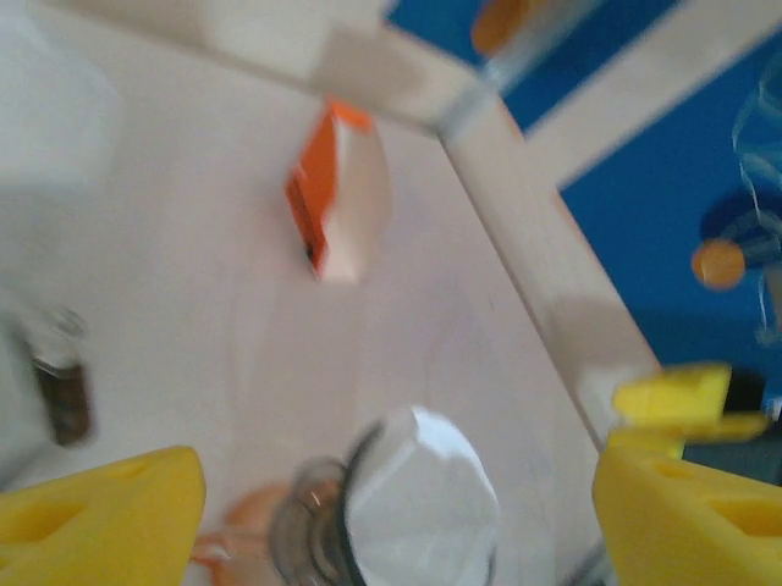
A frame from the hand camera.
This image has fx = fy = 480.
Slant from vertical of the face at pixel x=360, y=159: 63 degrees
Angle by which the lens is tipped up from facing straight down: 53 degrees
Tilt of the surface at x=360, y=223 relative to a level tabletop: 60 degrees
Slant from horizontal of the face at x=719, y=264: 90 degrees
